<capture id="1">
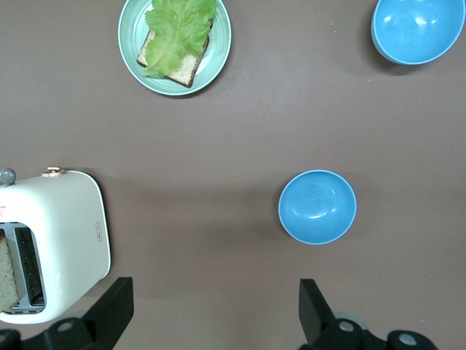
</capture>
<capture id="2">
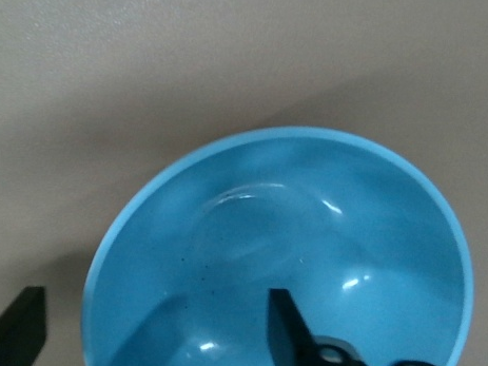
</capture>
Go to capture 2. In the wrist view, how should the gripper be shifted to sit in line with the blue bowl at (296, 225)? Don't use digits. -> Right six centimetres; up three centimetres
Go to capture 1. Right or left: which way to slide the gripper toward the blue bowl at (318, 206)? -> Right
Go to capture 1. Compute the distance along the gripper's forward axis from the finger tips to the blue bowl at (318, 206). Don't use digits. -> Thirty-seven centimetres
